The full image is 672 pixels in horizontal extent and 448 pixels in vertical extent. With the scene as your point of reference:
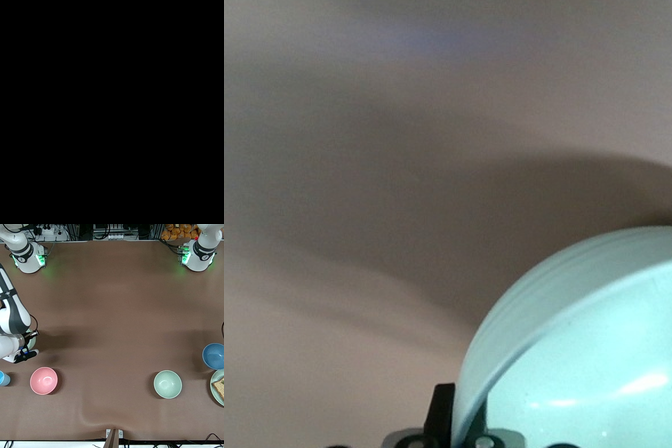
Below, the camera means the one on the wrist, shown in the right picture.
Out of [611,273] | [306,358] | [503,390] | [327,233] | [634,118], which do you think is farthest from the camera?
[306,358]

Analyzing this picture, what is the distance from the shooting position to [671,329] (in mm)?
172

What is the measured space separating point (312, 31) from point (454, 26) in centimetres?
5.1

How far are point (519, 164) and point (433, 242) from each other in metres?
0.06

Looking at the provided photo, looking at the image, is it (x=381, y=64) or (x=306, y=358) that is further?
(x=306, y=358)

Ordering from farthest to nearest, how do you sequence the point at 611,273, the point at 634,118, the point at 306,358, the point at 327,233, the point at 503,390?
the point at 306,358
the point at 327,233
the point at 503,390
the point at 634,118
the point at 611,273

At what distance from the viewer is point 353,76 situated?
0.16 m

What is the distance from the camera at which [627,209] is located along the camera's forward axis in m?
0.16

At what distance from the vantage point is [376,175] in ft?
0.61

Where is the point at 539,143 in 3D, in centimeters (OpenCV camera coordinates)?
(3.2, -2.8, 15.6)

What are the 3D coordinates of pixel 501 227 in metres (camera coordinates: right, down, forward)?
(0.022, 0.002, 0.182)

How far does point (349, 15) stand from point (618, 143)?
0.10 meters

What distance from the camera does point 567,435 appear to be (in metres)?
0.18

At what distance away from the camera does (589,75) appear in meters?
0.14

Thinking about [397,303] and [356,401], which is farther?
[356,401]

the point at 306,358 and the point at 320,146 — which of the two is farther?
the point at 306,358

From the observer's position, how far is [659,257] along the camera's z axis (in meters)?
0.12

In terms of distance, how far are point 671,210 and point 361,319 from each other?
166 millimetres

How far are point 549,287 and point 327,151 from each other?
0.11 m

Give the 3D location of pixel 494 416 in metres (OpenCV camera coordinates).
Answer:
(0.018, 0.077, 0.173)

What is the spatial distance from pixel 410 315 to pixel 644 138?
14.3cm

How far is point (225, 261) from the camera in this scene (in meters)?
0.25

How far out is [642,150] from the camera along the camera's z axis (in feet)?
0.48
